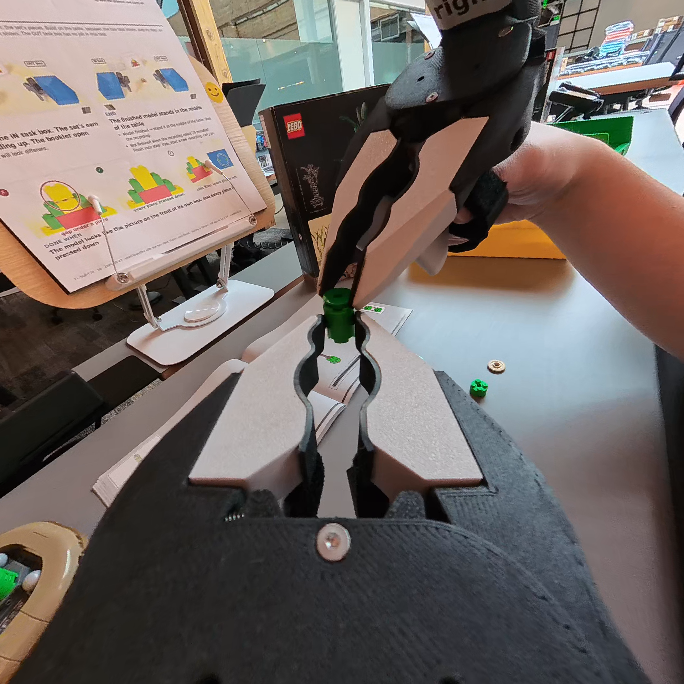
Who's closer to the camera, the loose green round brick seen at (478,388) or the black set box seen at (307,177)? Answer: the loose green round brick
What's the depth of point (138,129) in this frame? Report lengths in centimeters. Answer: 34.5 cm
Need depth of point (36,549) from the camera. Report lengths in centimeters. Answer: 19.4 cm
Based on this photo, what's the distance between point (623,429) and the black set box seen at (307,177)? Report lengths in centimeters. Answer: 46.3 cm
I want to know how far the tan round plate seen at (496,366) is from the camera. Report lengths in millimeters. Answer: 320 mm
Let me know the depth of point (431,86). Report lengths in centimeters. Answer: 15.0 cm
